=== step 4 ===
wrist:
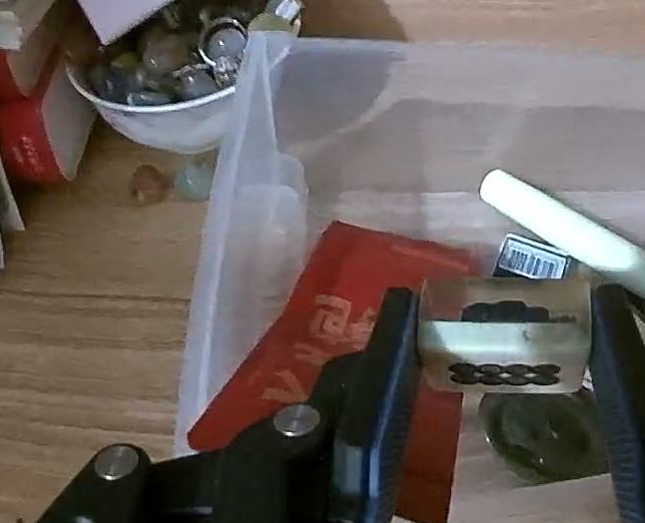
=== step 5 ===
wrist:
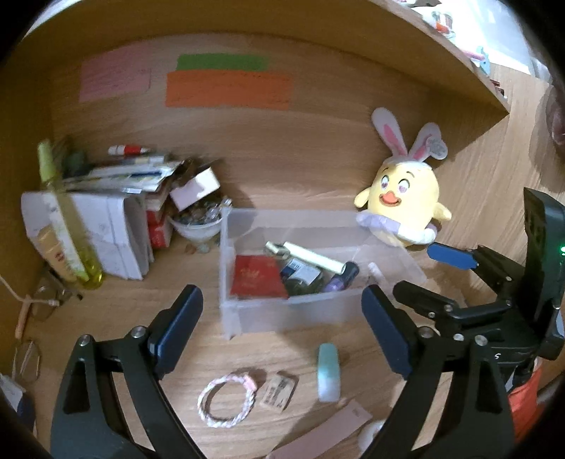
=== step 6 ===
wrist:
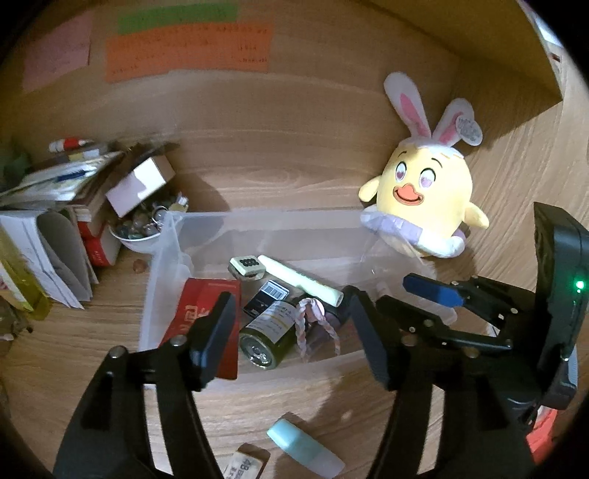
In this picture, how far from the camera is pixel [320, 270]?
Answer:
11.2 in.
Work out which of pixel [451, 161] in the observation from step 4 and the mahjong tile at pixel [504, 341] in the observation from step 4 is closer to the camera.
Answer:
The mahjong tile at pixel [504, 341] in the observation from step 4.
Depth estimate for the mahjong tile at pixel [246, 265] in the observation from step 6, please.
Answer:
9.3 in.
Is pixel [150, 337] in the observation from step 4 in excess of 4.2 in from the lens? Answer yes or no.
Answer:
Yes.
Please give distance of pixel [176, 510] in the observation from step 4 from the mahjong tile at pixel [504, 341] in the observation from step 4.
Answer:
2.5 in.
